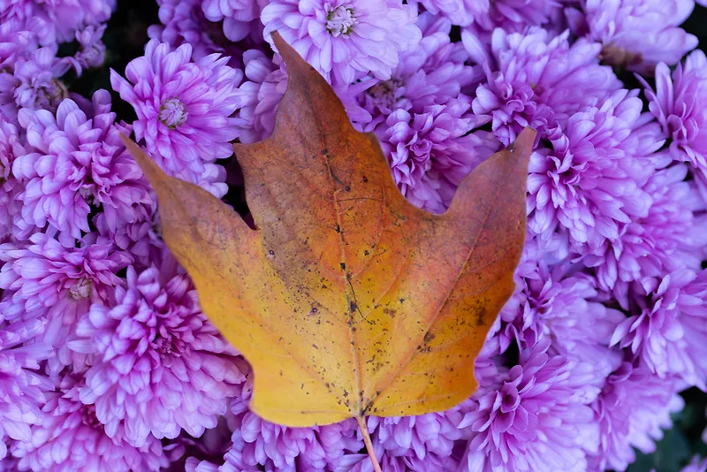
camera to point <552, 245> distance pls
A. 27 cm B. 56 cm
A

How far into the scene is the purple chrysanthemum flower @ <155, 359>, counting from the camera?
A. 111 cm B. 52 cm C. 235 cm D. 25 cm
D

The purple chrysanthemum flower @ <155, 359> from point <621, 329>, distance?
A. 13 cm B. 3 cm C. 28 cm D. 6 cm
A

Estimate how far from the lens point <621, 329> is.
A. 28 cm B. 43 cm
A

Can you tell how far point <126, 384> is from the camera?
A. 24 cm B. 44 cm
A

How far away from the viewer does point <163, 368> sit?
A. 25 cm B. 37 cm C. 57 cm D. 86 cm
A

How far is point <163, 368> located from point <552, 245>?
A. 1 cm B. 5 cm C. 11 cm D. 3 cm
C

